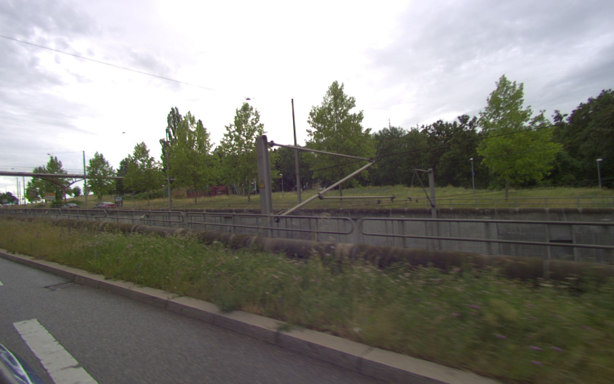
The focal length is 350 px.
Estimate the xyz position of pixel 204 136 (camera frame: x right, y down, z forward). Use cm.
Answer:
(-1620, -863, 5527)

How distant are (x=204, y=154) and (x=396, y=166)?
33692 mm

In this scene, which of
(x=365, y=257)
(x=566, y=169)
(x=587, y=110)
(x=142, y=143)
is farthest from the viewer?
(x=142, y=143)

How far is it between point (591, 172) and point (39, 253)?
54135mm

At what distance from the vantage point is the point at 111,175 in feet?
243

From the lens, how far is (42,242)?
10.5 m

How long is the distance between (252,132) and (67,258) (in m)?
38.7

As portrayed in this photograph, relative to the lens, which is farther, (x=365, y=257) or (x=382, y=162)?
(x=382, y=162)

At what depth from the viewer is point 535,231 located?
15.2 m

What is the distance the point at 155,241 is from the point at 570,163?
1804 inches

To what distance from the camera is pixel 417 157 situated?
207 ft

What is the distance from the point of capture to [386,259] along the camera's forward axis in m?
18.8

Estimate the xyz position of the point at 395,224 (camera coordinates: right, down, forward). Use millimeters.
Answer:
(4663, 1655, 18543)

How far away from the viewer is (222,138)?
46.2 metres

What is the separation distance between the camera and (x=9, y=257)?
968 centimetres

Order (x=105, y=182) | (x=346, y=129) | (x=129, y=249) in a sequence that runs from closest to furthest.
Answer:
(x=129, y=249), (x=346, y=129), (x=105, y=182)

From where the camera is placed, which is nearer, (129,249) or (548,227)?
(129,249)

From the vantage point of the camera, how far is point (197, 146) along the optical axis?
175 feet

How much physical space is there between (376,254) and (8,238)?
16.1 m

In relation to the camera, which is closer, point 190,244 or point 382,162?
point 190,244

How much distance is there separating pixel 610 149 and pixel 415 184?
2882 cm

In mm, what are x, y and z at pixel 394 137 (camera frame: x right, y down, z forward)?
(16421, -9962, 66150)

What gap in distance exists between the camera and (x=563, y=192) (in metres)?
33.7
